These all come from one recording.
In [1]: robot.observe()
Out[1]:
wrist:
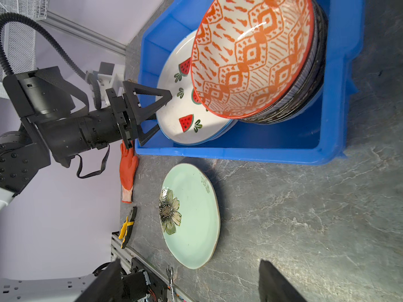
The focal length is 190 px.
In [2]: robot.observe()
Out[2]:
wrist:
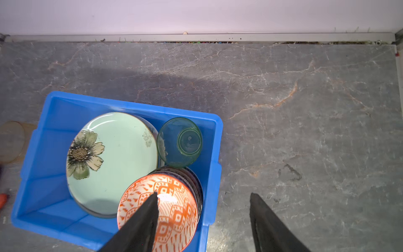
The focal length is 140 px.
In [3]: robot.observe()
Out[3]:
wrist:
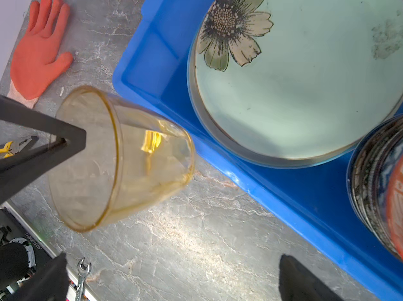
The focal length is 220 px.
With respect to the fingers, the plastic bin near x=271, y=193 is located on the right.
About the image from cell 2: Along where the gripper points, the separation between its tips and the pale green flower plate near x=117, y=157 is 19 cm.
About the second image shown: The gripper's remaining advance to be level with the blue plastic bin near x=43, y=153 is 17 cm.
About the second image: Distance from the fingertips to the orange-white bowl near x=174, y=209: 14 cm.
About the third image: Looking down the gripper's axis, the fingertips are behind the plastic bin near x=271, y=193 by 8 cm.
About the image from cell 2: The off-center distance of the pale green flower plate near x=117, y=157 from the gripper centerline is 19 cm to the left.
